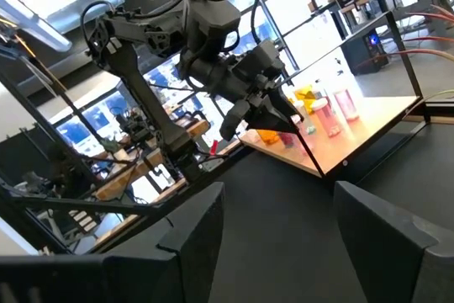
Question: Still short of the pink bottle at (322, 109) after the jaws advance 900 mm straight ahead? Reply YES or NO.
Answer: NO

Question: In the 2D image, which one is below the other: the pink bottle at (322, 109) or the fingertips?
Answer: The fingertips

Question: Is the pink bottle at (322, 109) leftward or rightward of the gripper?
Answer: Right

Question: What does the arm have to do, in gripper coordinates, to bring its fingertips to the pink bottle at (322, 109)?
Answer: 107 mm to the right; 56 mm down; 415 mm forward

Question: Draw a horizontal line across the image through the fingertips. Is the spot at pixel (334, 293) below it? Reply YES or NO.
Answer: YES

